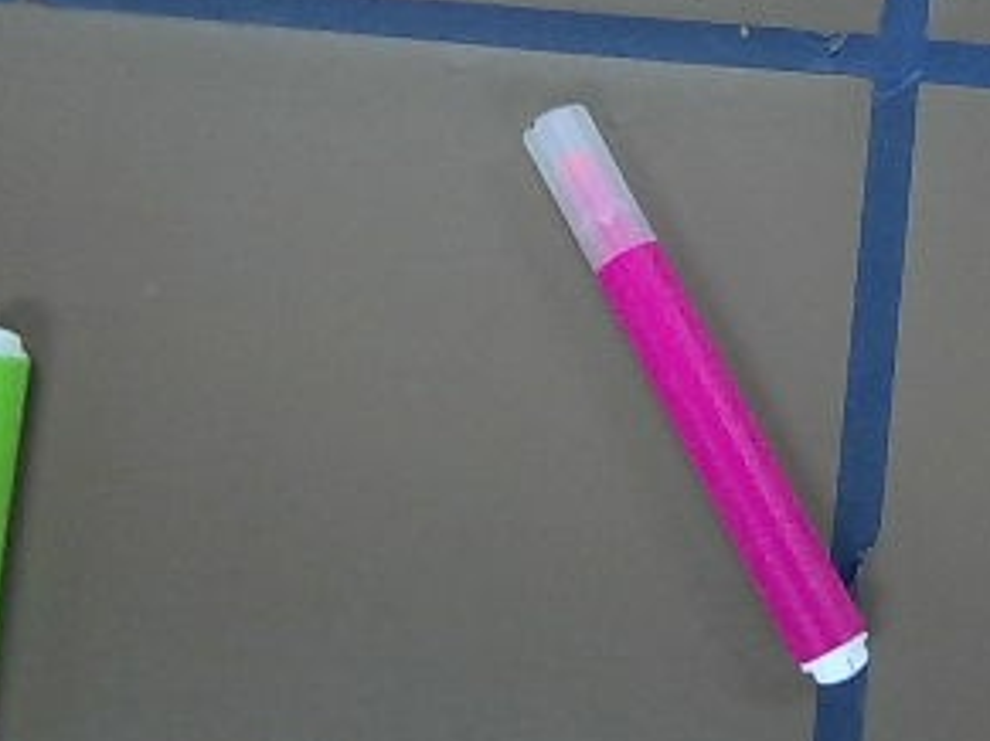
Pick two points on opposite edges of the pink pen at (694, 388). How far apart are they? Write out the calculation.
True span: about 13.3 cm
Edge pixels: (547, 113), (849, 676)
Apparent span = sqrt((849 - 547)^2 + (676 - 113)^2) = 639 px
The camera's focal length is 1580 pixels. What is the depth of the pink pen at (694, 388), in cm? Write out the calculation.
Distance from the camera = focal length * true span / apparent span = 1580 * 13.3 / 639 = 32.9 cm
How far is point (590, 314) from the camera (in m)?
0.34
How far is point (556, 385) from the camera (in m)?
0.34
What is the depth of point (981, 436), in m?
0.33
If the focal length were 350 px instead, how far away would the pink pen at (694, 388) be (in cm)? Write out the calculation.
Distance from the camera = focal length * true span / apparent span = 350 * 13.3 / 639 = 7.3 cm
